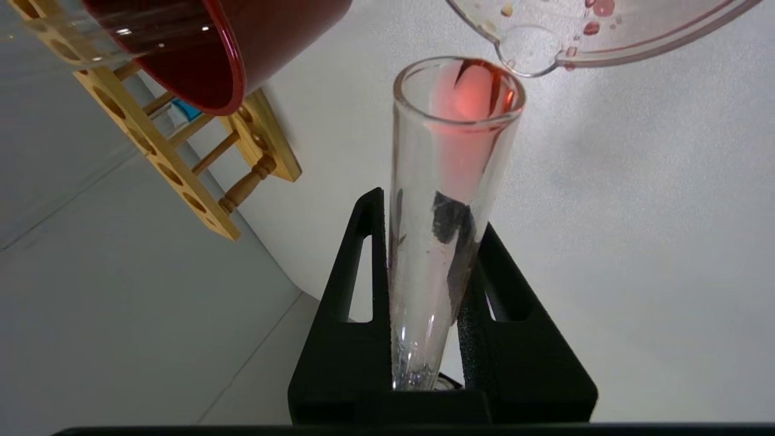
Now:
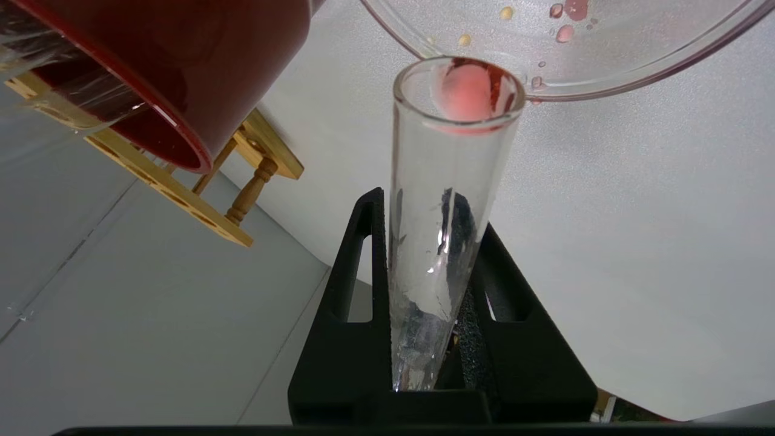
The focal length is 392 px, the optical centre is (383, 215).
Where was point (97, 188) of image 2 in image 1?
[82, 168]
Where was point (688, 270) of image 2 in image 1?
[674, 295]
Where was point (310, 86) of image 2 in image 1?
[328, 79]
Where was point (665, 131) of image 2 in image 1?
[667, 138]
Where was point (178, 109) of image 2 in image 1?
[232, 23]
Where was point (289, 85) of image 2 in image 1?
[307, 77]
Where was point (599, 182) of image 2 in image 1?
[598, 193]
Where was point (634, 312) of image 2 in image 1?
[615, 346]
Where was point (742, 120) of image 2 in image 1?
[740, 127]
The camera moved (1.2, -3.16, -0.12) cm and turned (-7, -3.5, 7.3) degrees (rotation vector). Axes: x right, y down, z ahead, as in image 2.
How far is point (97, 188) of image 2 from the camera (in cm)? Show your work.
Same point in image 1: (82, 168)
Lens distortion: small
Without the rotation = (82, 168) rotated by (7, 3.5, -7.3) degrees = (108, 158)
Disparity in y = 158 − 188 = -30 px
Pixels from centre = 158 − 215 = -57 px
Depth = (focal length × move down − pixels from centre × move ahead) ÷ disparity = (392 × (-3.16) − (-57) × (-0.12)) ÷ (-30) = (-1238.72 − 6.84) ÷ (-30) = -1245.56 ÷ (-30) = 41.5 cm
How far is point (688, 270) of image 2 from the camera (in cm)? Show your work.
Same point in image 1: (674, 295)
Lens distortion: small
Without the rotation = (674, 295) rotated by (7, 3.5, -7.3) degrees = (714, 209)
Disparity in y = 209 − 270 = -61 px
Pixels from centre = 209 − 215 = -6 px
Depth = (focal length × move down − pixels from centre × move ahead) ÷ disparity = (392 × (-3.16) − (-6) × (-0.12)) ÷ (-61) = (-1238.72 − 0.72) ÷ (-61) = -1239.44 ÷ (-61) = 20.3 cm
